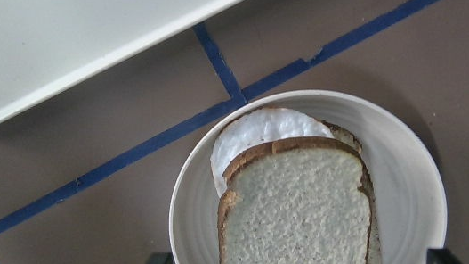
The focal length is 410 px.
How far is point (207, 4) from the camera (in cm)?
28.4
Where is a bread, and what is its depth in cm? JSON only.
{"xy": [295, 218], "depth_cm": 27.5}
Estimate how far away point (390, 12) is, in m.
0.288
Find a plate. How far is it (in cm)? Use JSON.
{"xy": [409, 190], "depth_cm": 30.2}
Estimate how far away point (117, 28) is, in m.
0.288
